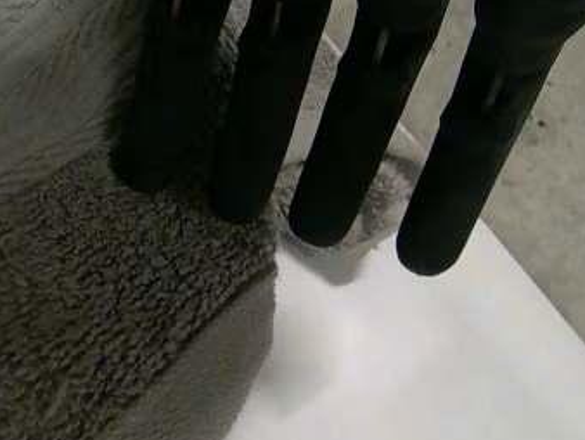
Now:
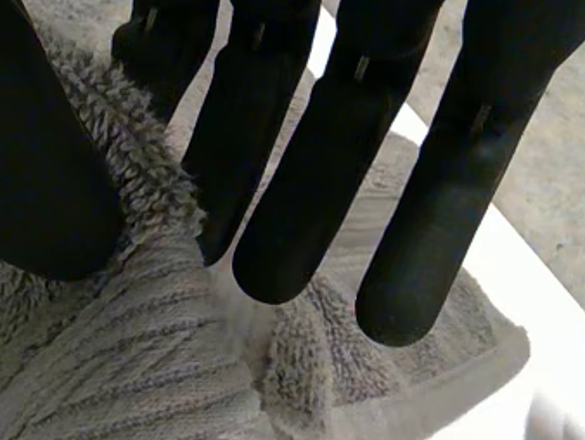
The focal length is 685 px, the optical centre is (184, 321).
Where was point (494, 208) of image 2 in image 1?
[560, 317]
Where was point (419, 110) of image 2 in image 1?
hidden
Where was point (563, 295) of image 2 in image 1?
out of view
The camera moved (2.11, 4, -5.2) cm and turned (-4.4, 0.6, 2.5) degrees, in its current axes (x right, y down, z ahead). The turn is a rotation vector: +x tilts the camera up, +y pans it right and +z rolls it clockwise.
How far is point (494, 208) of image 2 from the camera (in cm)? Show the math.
Same point in image 1: (560, 317)
Lens distortion: small
With the camera's turn undone = (560, 317) rotated by (4.4, -0.6, -2.5) degrees = (551, 248)
Disparity in x = 551 − 494 = 57 px
Pixels from centre = 551 − 184 = 367 px
Depth = (focal length × move right − pixels from centre × move ahead) / disparity = (685 × 2.11 − 367 × (-5.2)) / 57 = (1445.35 − (-1908.4)) / 57 = 3353.75 / 57 = 58.8 cm
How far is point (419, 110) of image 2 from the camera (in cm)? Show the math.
Same point in image 1: hidden, so can't triangulate
Estimated depth ≈ 60.1 cm
